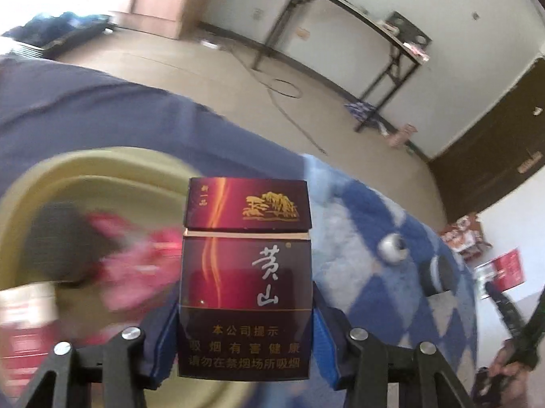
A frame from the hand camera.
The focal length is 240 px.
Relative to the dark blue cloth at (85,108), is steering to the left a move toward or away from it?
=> toward
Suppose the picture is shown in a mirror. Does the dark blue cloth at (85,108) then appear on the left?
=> no
